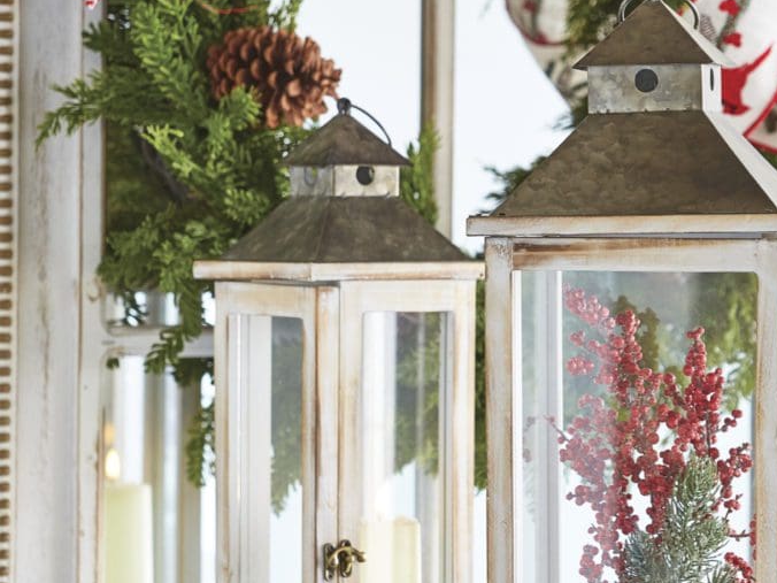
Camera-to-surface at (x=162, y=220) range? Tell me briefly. 2.31 m or so.
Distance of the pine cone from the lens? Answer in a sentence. The camera is 2.28 m from the pine cone.
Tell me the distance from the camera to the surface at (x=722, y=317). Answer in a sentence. The camera is 1.89 m from the surface at (x=722, y=317).
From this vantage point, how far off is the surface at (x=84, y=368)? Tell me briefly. Maybe 2.36 m.
